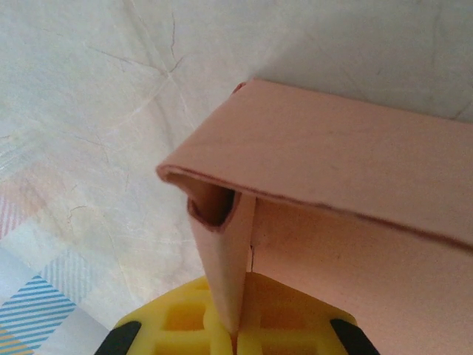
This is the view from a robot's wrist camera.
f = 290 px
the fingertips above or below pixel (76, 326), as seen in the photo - above
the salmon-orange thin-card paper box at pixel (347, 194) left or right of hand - right
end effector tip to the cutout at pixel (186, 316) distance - 2.6 centimetres
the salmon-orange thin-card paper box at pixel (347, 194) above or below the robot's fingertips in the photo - above
